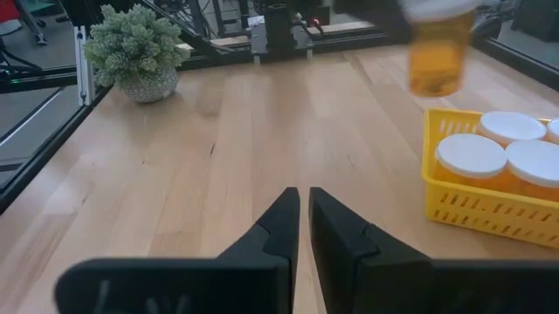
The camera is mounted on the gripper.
Along the camera's viewing axis, the basket seen at (476, 209) is 21.5 centimeters out.
The depth at the spot at (349, 239) is 6.8 centimeters.
In this photo, of the spot at (534, 147) and the spot at (86, 180), the one closer to the camera is the spot at (534, 147).
Of the spot at (432, 67) and the spot at (30, 225), nearest the camera position is the spot at (432, 67).
The distance from the camera to the spot at (372, 191) is 28.4 centimeters.
Relative to the camera, the spot at (536, 147) sits at a depth of 21.1 centimeters.
